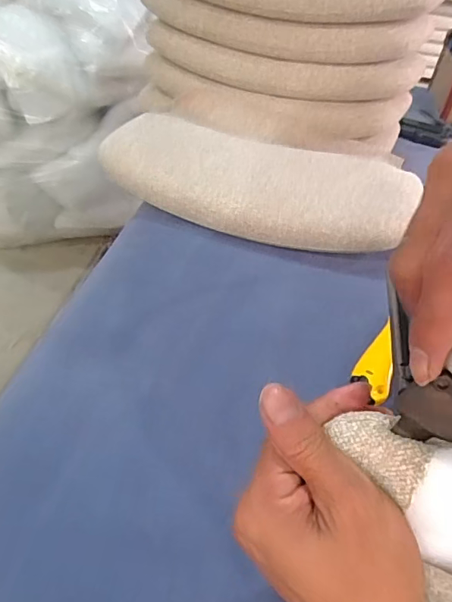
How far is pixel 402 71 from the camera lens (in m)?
0.667

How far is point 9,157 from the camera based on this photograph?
136.7 cm

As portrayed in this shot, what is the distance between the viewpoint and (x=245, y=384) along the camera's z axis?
0.464 m

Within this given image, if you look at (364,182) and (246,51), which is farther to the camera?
(246,51)

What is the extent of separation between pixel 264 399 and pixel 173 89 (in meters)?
0.715

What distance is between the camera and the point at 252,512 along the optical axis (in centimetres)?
20.6

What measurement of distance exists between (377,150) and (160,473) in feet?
1.845

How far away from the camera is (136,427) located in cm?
41.5

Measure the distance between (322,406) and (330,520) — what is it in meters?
0.056

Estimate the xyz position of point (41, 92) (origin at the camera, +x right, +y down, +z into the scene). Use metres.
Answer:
(-0.487, -0.549, 1.241)

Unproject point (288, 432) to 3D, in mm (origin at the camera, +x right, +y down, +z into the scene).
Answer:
(28, 60, 214)

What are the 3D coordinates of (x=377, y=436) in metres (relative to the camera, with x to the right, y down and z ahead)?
(0.068, 0.060, 0.210)

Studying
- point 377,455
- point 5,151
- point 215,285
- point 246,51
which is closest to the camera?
point 377,455

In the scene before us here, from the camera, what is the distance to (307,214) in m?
0.577

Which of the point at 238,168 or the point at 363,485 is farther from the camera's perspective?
the point at 238,168

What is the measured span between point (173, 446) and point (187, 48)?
63.7 cm

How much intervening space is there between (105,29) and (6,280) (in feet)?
2.729

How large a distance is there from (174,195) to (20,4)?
0.993 metres

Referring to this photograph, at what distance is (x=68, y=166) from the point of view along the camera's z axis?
4.613 feet

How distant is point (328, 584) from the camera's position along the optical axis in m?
0.189

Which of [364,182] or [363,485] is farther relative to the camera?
[364,182]

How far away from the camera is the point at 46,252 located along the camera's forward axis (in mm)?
1758

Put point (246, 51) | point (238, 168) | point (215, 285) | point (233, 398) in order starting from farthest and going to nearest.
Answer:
1. point (246, 51)
2. point (238, 168)
3. point (215, 285)
4. point (233, 398)
